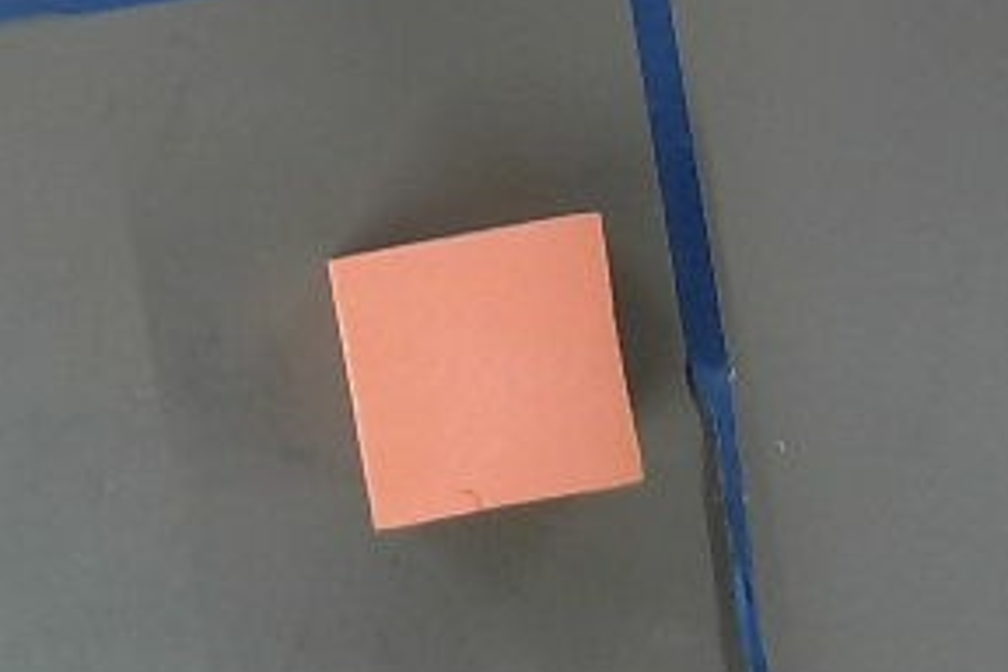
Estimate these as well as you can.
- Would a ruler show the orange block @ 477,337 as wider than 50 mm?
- Yes
